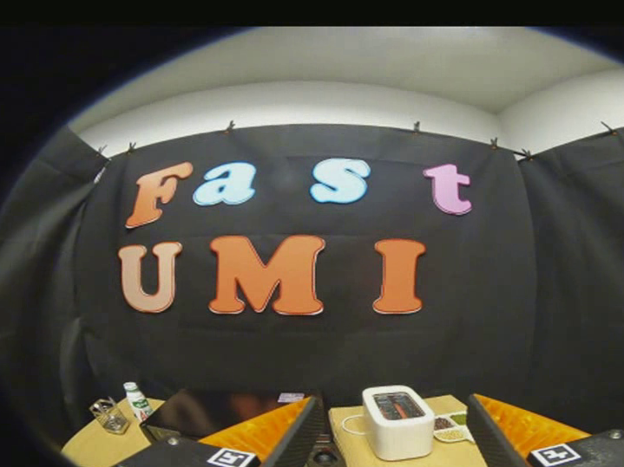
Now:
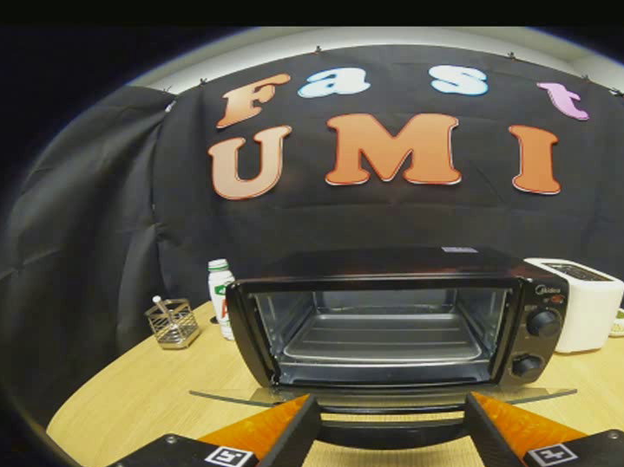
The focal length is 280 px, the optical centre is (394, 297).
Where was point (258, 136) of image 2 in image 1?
[155, 249]
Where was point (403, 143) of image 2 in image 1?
[273, 272]
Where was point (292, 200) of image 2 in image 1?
[186, 320]
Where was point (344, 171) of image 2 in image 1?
[224, 300]
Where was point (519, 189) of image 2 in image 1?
[379, 312]
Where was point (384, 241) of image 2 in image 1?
[258, 364]
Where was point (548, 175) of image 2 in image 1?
[409, 293]
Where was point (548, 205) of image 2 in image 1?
[409, 323]
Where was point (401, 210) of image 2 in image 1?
[274, 338]
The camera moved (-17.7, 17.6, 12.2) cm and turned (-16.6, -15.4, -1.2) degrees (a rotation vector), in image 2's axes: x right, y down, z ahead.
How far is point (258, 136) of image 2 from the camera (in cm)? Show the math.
In image 1: (155, 249)
Lens distortion: too large to triangulate
Depth ≈ 66.9 cm
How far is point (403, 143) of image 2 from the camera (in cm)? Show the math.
In image 1: (273, 272)
Lens distortion: too large to triangulate
Depth ≈ 69.0 cm
